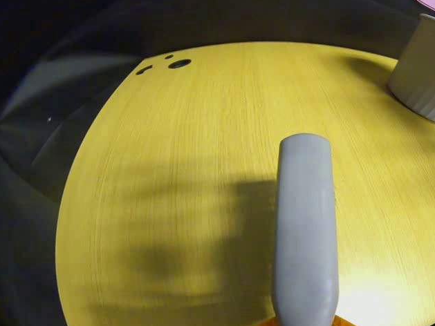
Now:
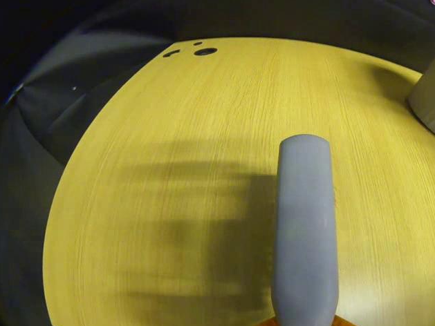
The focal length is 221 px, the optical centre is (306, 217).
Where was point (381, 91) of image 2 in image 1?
[361, 81]
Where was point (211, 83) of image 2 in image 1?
[195, 93]
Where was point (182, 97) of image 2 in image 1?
[170, 111]
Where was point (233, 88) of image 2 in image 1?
[219, 95]
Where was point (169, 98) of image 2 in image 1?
[157, 113]
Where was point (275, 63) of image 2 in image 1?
[254, 67]
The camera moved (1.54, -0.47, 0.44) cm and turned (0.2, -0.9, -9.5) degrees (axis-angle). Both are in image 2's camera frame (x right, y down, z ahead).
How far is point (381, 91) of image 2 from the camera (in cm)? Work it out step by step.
Same point in image 1: (361, 81)
Lens distortion: too large to triangulate
Depth ≈ 29.1 cm
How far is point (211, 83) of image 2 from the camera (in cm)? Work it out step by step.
Same point in image 1: (195, 93)
Lens distortion: too large to triangulate
Depth ≈ 22.4 cm
